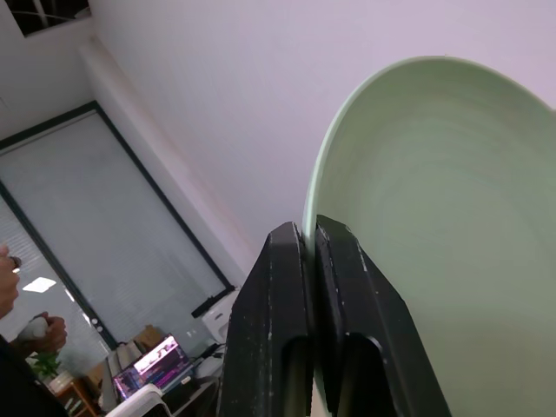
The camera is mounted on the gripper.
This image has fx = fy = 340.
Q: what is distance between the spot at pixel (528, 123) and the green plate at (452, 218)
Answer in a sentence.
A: The 3D distance between the spot at pixel (528, 123) and the green plate at (452, 218) comes to 6.4 centimeters.
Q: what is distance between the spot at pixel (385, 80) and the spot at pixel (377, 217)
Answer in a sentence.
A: The 3D distance between the spot at pixel (385, 80) and the spot at pixel (377, 217) comes to 4.8 centimeters.
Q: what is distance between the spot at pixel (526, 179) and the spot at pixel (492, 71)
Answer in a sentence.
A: The 3D distance between the spot at pixel (526, 179) and the spot at pixel (492, 71) comes to 5.2 centimeters.
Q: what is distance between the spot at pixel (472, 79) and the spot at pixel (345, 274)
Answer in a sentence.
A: The 3D distance between the spot at pixel (472, 79) and the spot at pixel (345, 274) comes to 12.0 centimeters.
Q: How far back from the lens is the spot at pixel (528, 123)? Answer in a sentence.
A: The range from the camera to the spot at pixel (528, 123) is 15.4 centimeters.
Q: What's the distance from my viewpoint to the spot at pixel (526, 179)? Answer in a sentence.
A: The spot at pixel (526, 179) appears at a camera distance of 15.6 centimeters.
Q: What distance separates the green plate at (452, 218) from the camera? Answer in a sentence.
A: The estimated depth of the green plate at (452, 218) from the camera is 13.6 centimeters.
